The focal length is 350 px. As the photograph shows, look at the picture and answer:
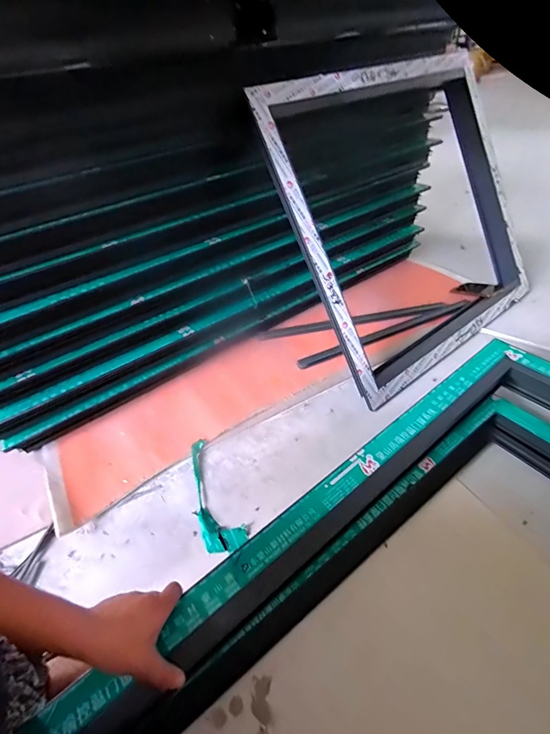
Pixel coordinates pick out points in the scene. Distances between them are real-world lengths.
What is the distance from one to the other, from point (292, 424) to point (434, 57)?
3.257 feet

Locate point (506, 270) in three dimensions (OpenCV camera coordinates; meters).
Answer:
(0.715, -0.298, 1.078)

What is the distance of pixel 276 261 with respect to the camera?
37.65 inches

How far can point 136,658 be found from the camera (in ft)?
1.190

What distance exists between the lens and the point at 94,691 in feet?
1.281

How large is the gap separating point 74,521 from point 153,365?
1.233 feet

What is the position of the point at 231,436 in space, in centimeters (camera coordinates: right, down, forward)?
(-9.8, 15.8, 79.8)

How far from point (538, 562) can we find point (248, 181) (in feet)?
3.087

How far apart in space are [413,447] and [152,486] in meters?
0.522

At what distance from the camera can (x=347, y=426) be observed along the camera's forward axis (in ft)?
2.647

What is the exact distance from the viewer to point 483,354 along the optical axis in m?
0.753

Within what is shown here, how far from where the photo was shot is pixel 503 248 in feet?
3.534

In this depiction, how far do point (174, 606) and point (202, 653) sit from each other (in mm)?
62

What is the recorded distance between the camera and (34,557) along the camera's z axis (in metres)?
0.638

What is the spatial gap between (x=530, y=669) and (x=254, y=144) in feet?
3.507

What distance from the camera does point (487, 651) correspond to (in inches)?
19.49

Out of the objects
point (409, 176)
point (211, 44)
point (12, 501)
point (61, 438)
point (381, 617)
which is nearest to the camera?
point (211, 44)

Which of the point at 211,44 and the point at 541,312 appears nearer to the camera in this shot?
the point at 211,44

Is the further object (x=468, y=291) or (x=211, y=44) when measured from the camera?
(x=468, y=291)

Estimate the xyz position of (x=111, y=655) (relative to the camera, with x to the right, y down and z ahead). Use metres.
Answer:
(-0.165, 0.290, 0.353)

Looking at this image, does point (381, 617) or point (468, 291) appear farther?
point (468, 291)

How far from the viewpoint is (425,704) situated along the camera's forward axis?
51.0cm

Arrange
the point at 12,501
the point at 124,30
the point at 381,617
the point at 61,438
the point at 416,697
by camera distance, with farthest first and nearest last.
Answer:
the point at 61,438
the point at 12,501
the point at 381,617
the point at 416,697
the point at 124,30
